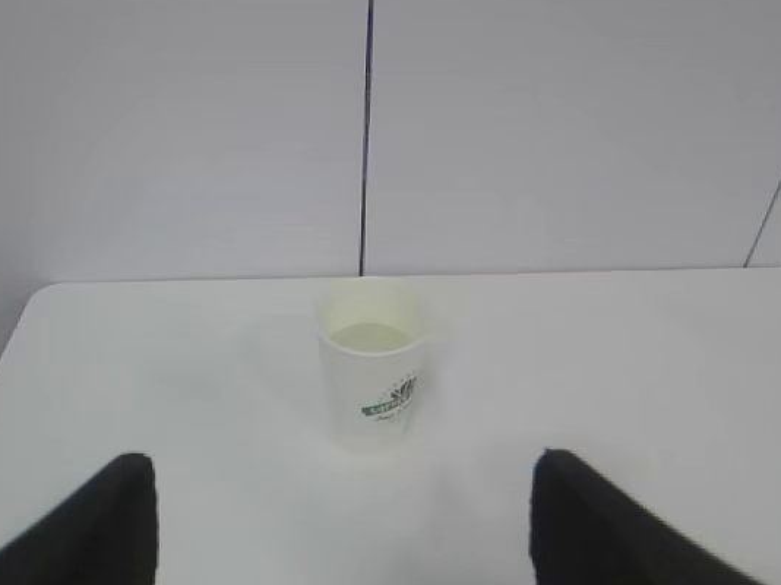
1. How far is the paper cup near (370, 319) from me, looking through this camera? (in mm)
537 mm
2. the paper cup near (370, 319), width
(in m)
0.068 m
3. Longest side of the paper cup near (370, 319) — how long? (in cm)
12.4 cm
